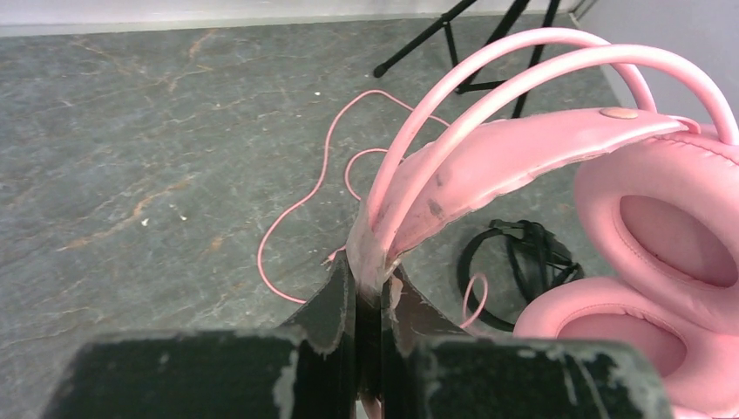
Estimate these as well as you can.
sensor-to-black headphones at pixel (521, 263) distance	0.611 m
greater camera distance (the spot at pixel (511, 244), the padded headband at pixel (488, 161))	the spot at pixel (511, 244)
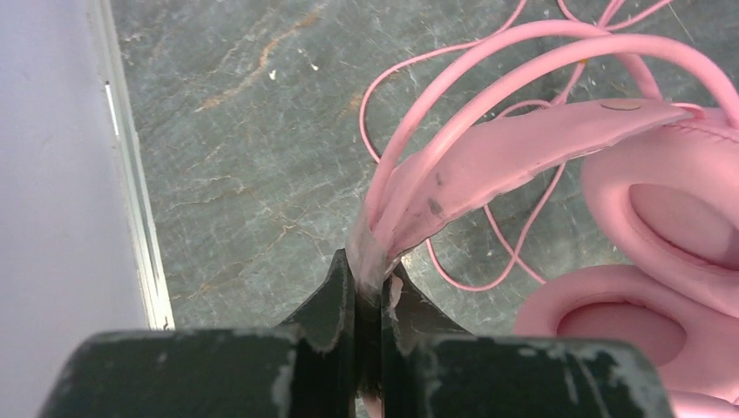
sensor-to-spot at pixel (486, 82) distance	0.353 m
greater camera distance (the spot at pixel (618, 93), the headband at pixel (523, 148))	the spot at pixel (618, 93)
